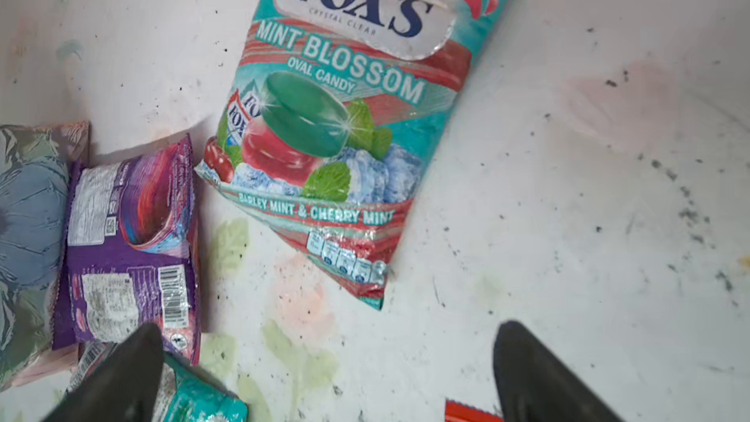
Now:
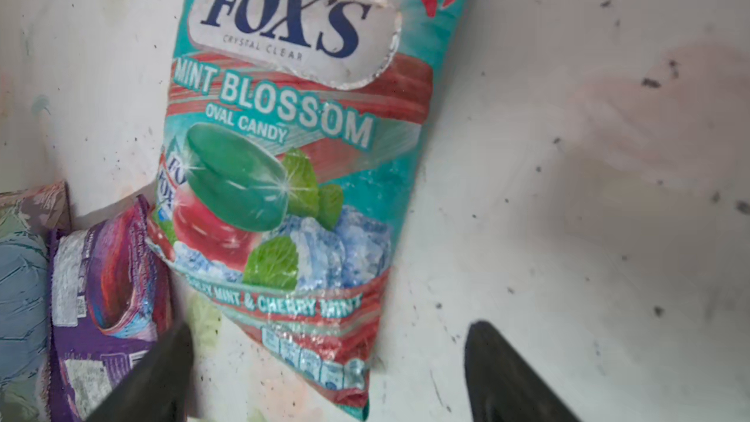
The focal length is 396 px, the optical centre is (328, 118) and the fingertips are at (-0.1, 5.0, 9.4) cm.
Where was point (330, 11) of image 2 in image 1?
[401, 3]
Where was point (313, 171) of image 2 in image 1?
[371, 117]
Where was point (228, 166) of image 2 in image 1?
[302, 106]
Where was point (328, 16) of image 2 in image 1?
[400, 7]
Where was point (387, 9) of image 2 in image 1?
[445, 9]
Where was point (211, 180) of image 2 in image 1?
[285, 115]
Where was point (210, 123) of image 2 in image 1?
[290, 72]
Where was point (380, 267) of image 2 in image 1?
[410, 193]
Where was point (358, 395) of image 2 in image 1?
[377, 290]
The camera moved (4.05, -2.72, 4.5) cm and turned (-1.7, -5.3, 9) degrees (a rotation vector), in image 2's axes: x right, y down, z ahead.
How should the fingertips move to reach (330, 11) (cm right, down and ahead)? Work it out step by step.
In image 1: (401, 3)
Lens distortion: small
Without the rotation = (401, 3) rotated by (1.7, 5.3, -9) degrees = (420, -25)
Parallax in x = 420 - 330 = 90 px
Pixels from centre = 420 - 328 = 92 px
Depth = (focal length * move right - pixels from centre * move ahead) / parallax = (396 * 4.05 - 92 * 4.5) / 90 = (1603.8 - 414) / 90 = 1189.8 / 90 = 13.2 cm
Right of the camera ~ 0.1 cm
Down from the camera ~ -3.4 cm
Offset = (right, down, depth) - fingertips = (0.1, -3.4, 13.2) - (-0.1, 5.0, 9.4) = (0.2, -8.4, 3.8) cm
Between the fingers? no
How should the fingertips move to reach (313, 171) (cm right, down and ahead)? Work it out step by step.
In image 1: (371, 117)
Lens distortion: small
Without the rotation = (371, 117) rotated by (1.7, 5.3, -9) degrees = (407, 95)
Parallax in x = 407 - 313 = 94 px
Pixels from centre = 407 - 328 = 79 px
Depth = (focal length * move right - pixels from centre * move ahead) / parallax = (396 * 4.05 - 79 * 4.5) / 94 = (1603.8 - 355.5) / 94 = 1248.3 / 94 = 13.3 cm
Right of the camera = (x - centre x) * depth / focal length = (313 - 328) * 13.3 / 396 = -0.5 cm
Down from the camera = (y - centre y) * depth / focal length = (171 - 118) * 13.3 / 396 = 1.8 cm
Offset = (right, down, depth) - fingertips = (-0.5, 1.8, 13.3) - (-0.1, 5.0, 9.4) = (-0.4, -3.2, 3.9) cm
Between the fingers? no
